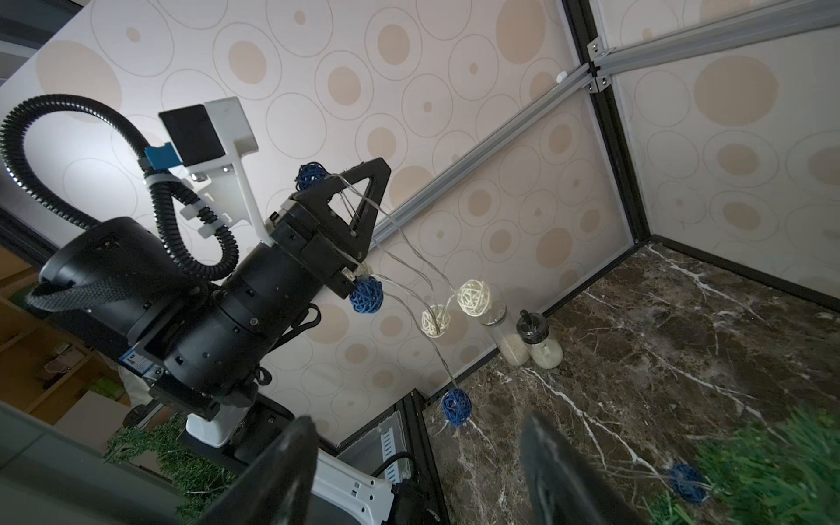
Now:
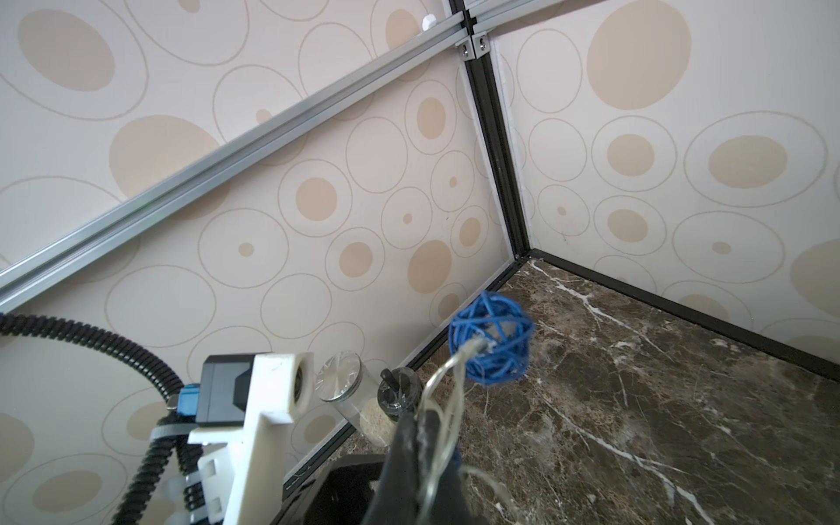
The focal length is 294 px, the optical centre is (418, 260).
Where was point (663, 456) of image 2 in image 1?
[740, 388]
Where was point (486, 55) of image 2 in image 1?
[608, 88]
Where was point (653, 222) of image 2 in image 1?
[765, 212]
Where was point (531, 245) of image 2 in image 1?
[651, 231]
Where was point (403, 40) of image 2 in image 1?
[542, 91]
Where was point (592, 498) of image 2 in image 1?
[673, 406]
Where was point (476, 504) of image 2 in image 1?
[584, 402]
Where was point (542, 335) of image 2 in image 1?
[650, 303]
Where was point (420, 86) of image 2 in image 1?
[552, 118]
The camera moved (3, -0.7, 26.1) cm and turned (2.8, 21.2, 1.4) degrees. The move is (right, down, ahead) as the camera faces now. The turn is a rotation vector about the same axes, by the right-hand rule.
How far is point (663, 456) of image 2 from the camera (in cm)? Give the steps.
In image 1: (740, 388)
Lens distortion: small, but non-square pixels can throw off triangulation
Depth by eye ≈ 33.1 cm
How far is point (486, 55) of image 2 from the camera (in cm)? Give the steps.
In image 1: (608, 88)
Lens distortion: small, but non-square pixels can throw off triangulation
Depth by eye ≈ 46.2 cm
